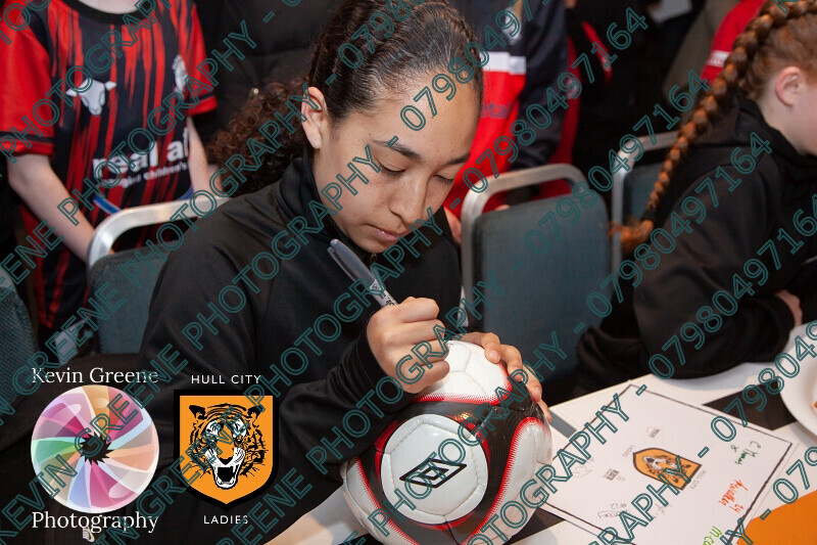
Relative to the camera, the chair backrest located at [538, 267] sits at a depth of 1.86 meters.
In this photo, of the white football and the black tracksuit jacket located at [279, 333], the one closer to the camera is the white football.
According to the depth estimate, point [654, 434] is 1.41 meters from the camera.
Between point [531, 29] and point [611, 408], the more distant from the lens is point [531, 29].
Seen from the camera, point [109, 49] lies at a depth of 1.82 meters.
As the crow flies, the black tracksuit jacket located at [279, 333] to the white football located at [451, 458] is 0.34 meters.
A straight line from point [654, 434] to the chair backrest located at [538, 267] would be 0.51 meters long.
